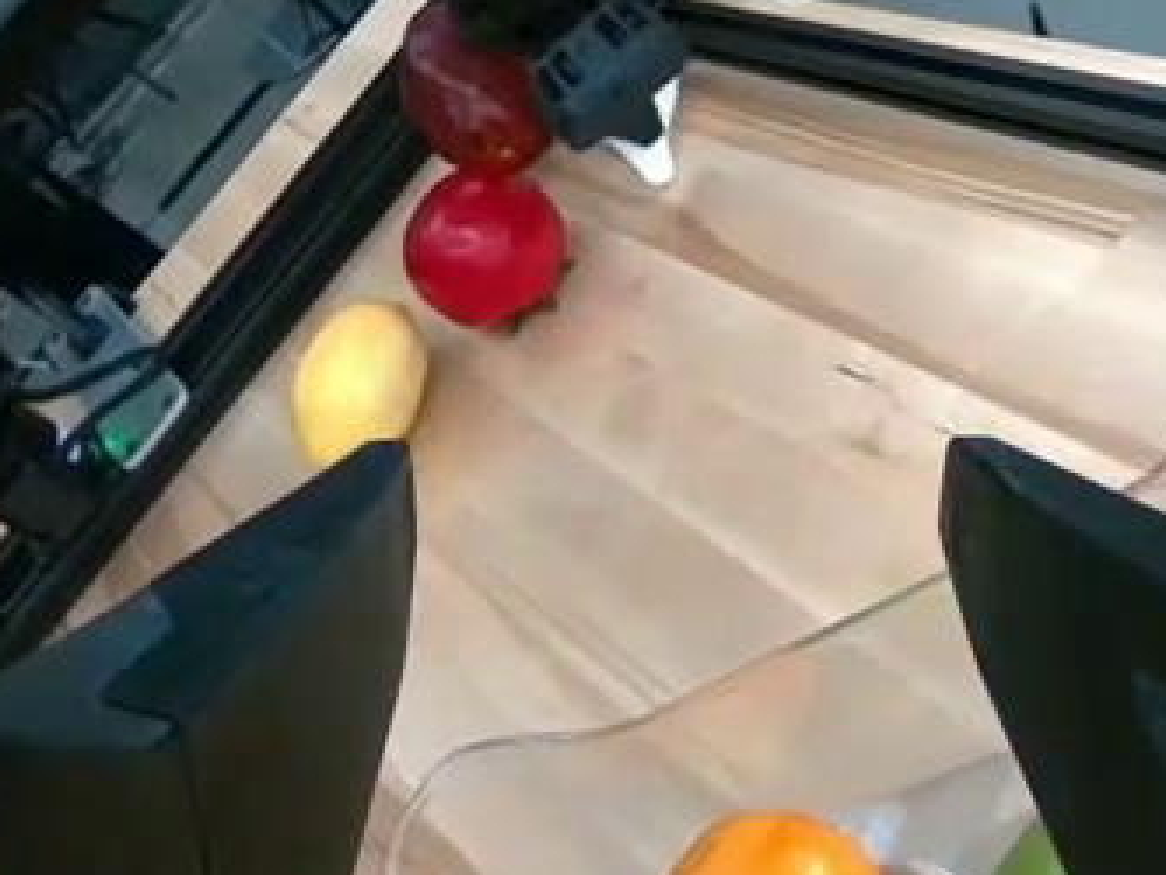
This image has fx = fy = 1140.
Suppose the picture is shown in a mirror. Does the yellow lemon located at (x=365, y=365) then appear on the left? no
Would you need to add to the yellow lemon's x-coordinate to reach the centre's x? yes
